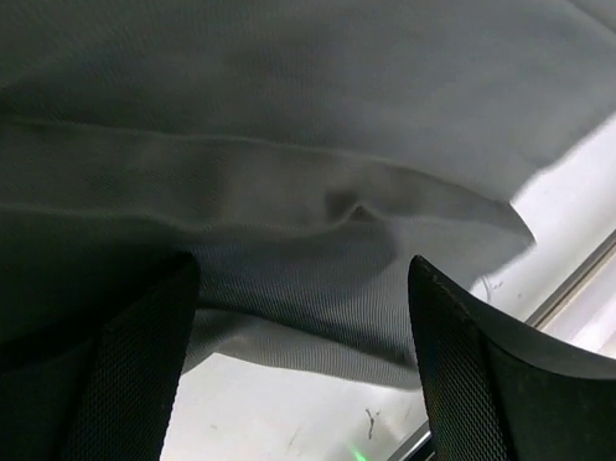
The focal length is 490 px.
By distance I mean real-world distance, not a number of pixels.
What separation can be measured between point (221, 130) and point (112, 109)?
0.096 feet

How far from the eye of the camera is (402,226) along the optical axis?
179 mm

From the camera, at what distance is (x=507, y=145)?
20.3cm

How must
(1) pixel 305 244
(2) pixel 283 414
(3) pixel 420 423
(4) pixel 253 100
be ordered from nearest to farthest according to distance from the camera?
(4) pixel 253 100 < (1) pixel 305 244 < (2) pixel 283 414 < (3) pixel 420 423

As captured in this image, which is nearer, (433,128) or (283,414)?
(433,128)

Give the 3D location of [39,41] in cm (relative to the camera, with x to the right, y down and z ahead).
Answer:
(-5.4, -3.8, 9.6)

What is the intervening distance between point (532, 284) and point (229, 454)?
238 millimetres

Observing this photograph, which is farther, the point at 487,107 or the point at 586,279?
the point at 586,279

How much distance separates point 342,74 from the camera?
0.145m

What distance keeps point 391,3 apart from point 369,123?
38 mm

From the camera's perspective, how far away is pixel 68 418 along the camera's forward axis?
0.248ft

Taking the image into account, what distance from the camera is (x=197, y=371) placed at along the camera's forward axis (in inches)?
8.09

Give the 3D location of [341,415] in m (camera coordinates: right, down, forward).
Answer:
(0.020, 0.111, 0.296)

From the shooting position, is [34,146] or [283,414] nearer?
[34,146]

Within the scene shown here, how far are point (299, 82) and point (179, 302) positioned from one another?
7.0 cm

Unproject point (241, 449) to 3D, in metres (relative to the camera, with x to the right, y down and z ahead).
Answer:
(-0.034, 0.112, 0.255)

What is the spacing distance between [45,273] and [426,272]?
0.318 feet

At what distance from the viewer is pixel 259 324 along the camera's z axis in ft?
0.551

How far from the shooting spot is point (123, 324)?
9.7 cm

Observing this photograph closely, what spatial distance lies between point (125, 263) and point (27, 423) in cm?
7.2

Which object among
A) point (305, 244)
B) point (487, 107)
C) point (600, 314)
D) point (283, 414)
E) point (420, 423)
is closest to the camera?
point (305, 244)

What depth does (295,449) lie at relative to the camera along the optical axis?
11.29 inches

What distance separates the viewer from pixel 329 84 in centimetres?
14.4
